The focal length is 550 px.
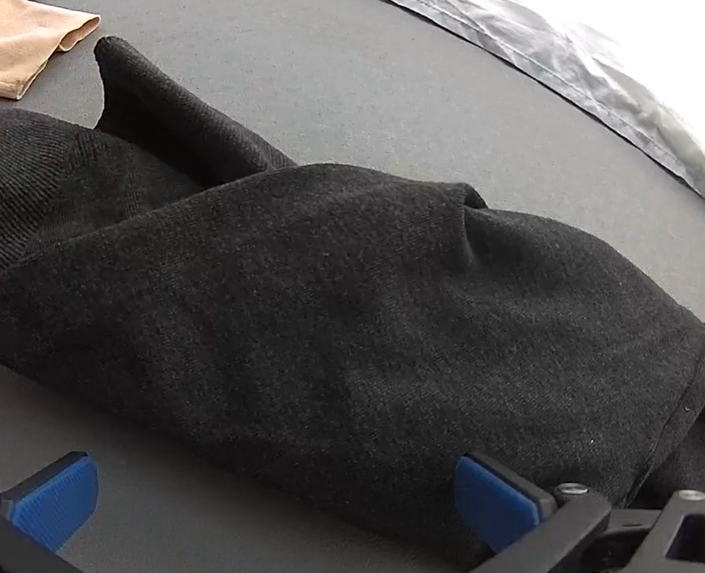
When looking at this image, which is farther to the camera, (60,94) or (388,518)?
(60,94)

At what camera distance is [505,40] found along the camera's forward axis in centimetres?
33.3

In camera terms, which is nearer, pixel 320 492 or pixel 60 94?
pixel 320 492

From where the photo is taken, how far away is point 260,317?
155 millimetres

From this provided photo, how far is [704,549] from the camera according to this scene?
0.251 feet

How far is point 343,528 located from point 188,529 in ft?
0.172

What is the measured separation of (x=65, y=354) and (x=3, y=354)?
0.072 feet

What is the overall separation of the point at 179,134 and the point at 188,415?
106 mm

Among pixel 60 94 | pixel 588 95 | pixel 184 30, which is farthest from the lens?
pixel 588 95

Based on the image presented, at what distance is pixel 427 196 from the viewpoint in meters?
0.169

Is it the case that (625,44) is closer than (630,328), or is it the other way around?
(630,328)

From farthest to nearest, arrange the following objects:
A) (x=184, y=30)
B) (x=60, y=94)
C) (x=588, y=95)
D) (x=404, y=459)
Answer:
(x=588, y=95) > (x=184, y=30) > (x=60, y=94) > (x=404, y=459)

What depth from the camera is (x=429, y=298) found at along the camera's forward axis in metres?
0.167

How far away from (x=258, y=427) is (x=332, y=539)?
0.054 meters

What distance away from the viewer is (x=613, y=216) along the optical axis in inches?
11.19

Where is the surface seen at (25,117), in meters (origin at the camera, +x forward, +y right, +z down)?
(0.185, -0.128, -0.071)

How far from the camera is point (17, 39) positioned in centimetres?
24.8

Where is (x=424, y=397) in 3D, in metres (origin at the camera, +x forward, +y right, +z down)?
(0.158, 0.021, 0.032)

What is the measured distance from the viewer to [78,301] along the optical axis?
0.474 ft

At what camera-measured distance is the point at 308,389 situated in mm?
155

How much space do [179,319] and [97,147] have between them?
3.43 inches

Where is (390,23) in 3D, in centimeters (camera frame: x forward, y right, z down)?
(32.9, 2.9, -17.0)

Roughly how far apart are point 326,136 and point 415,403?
0.154 metres
